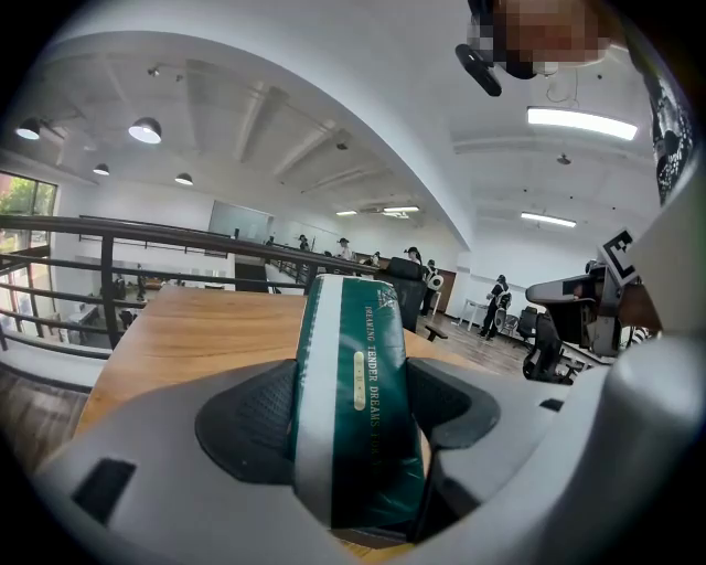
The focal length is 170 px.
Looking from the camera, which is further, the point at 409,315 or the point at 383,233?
the point at 383,233

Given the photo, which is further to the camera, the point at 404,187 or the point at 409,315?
the point at 404,187

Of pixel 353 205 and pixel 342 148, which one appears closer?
pixel 342 148

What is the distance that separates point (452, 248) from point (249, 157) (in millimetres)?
7100

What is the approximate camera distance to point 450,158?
7.405 ft

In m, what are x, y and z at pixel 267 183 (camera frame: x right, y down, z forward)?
(-3.234, -3.693, 5.505)

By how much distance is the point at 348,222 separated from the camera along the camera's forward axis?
6.707 m

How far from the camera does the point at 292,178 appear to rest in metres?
5.303

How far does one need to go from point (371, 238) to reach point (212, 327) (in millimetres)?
6429

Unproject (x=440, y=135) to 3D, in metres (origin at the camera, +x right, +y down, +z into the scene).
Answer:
(1.393, -2.257, 1.925)

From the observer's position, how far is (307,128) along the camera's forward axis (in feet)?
9.351

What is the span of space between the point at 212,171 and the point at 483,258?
904.3 centimetres

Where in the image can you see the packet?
[360,409]

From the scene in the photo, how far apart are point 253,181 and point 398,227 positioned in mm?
5721

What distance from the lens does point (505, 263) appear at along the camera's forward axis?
11.605 ft

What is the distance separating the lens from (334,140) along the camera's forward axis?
9.820 feet

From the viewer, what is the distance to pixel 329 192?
5.842m

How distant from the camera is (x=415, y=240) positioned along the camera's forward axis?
543.6cm
